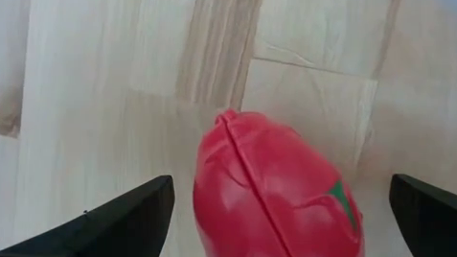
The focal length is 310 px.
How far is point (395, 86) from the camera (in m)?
0.109
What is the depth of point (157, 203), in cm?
9.2
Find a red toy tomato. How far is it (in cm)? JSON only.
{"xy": [279, 216], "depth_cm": 7.6}
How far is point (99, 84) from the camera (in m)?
0.125
